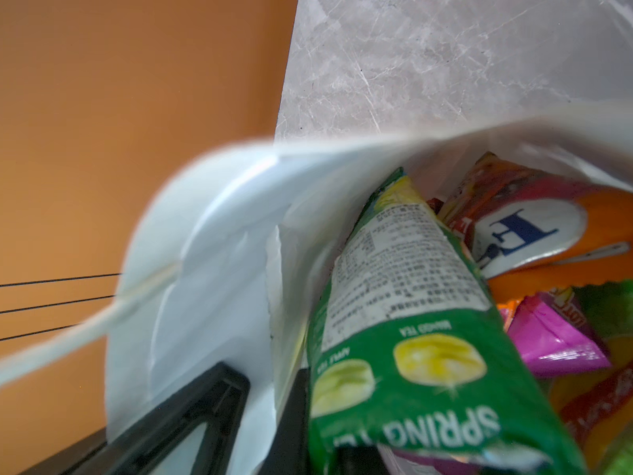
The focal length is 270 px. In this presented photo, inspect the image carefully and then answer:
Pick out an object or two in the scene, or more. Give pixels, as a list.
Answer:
- green-white packet (404, 371)

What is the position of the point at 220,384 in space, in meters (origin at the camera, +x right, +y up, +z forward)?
(-0.031, -0.044, 0.087)

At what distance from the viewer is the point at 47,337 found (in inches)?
15.79

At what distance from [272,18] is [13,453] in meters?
0.77

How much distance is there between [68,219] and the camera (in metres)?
0.37

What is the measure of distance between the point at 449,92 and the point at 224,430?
13.27 inches

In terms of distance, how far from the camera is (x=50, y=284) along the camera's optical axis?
1.263 feet

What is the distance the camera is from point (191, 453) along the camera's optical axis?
8.4 cm

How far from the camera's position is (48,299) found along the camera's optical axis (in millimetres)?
389

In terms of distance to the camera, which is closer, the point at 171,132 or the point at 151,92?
the point at 151,92

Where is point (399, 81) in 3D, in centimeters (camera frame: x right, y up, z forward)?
(10.4, 18.2, 32.6)

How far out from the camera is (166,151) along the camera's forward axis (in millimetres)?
426

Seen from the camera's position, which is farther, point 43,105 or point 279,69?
point 279,69

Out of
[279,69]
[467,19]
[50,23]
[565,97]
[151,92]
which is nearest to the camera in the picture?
[565,97]

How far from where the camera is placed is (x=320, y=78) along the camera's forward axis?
16.41 inches

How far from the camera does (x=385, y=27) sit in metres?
0.34

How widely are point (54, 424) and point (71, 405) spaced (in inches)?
1.21

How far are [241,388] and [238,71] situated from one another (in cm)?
49.9
